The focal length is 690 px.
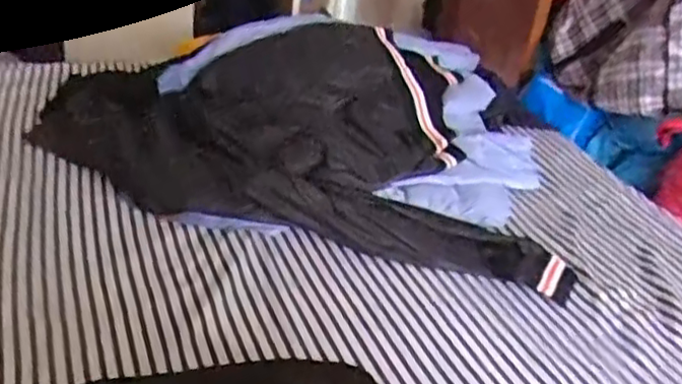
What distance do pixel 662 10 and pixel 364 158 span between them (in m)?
1.174

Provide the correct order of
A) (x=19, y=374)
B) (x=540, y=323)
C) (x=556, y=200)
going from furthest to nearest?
(x=556, y=200) → (x=540, y=323) → (x=19, y=374)

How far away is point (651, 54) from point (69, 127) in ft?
4.987

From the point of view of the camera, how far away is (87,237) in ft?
3.463

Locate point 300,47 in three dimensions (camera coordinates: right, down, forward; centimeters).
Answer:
(-7.5, -27.0, 128.6)

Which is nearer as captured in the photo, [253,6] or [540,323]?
[540,323]

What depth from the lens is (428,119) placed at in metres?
1.335

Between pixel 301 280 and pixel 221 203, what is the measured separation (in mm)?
190

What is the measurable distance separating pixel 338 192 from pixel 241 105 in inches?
10.47

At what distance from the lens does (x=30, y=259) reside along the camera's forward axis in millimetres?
1007

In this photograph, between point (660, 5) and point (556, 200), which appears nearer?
point (556, 200)

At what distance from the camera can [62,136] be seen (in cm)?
127.1

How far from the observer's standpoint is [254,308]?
96.2 cm

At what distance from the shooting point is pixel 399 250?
107.0 centimetres

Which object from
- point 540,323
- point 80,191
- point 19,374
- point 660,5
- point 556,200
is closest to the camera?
point 19,374

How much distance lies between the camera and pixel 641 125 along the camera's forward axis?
2.019m

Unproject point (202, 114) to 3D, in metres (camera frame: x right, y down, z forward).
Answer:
(-0.249, -0.140, 1.235)

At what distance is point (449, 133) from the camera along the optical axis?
1.326 metres

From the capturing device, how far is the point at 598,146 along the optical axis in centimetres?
215.4

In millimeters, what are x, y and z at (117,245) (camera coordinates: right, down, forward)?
(-342, 81, 1046)

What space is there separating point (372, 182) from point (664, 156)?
1215mm

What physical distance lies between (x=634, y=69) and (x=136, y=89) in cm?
137.4

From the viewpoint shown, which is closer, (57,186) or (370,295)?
(370,295)
